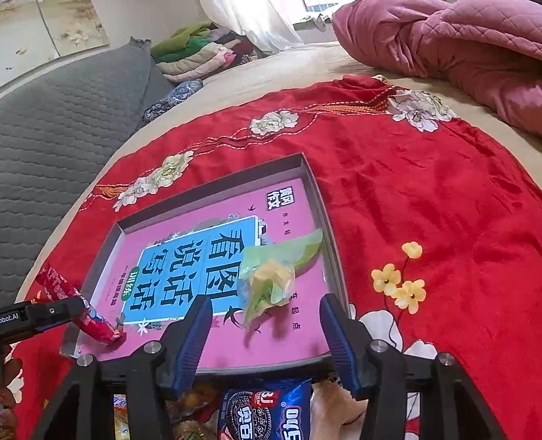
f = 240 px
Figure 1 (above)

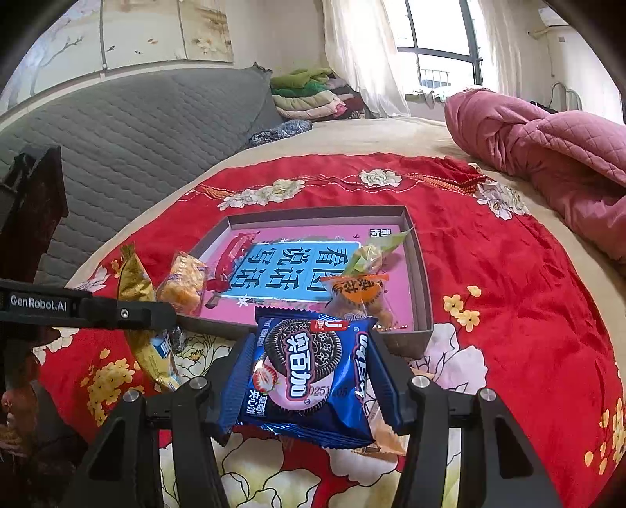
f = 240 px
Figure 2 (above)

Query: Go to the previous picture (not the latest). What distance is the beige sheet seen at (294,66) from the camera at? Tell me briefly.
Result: 84.0 centimetres, roughly.
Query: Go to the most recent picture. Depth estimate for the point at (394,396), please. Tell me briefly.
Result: About 7.1 centimetres from the camera.
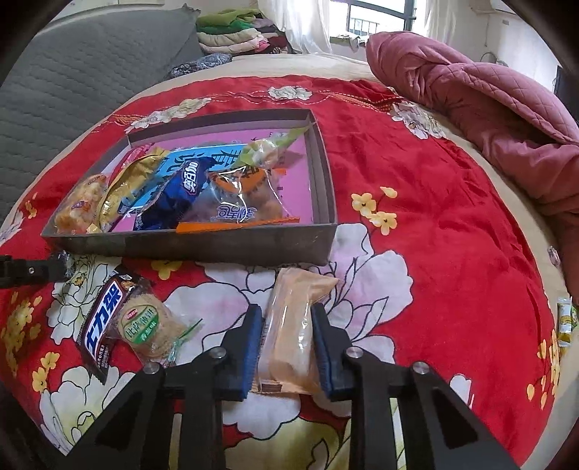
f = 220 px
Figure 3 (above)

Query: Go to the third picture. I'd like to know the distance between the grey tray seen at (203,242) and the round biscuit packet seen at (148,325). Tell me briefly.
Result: Approximately 5.9 centimetres.
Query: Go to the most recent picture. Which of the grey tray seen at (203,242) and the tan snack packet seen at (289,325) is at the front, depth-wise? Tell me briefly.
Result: The tan snack packet, by the look of it.
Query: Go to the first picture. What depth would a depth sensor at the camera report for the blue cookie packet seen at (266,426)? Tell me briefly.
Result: 9.0 centimetres.
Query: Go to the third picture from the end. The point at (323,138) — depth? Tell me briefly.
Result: Somewhere near 33.1 centimetres.
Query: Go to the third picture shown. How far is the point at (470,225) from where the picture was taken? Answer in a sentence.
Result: That's 17.4 centimetres.
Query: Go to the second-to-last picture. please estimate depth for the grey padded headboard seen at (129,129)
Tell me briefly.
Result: Looks like 54.1 centimetres.
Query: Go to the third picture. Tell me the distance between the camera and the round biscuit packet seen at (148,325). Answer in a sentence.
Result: I'd say 9.9 centimetres.
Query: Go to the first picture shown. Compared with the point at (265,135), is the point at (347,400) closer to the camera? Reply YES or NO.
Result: YES.
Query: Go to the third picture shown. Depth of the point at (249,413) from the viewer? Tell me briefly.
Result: About 8.6 centimetres.
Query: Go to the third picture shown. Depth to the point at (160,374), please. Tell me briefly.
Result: Roughly 6.1 centimetres.
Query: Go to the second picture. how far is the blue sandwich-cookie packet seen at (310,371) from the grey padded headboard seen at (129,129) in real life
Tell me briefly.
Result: About 94.1 centimetres, straight-line.
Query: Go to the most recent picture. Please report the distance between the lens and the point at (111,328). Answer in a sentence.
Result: The depth is 10.2 centimetres.
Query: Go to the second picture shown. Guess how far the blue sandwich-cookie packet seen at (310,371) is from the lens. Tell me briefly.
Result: Maybe 9.6 centimetres.
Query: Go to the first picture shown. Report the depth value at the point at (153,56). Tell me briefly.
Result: Somewhere near 135.9 centimetres.
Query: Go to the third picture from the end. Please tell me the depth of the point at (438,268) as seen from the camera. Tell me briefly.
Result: 15.1 centimetres, roughly.
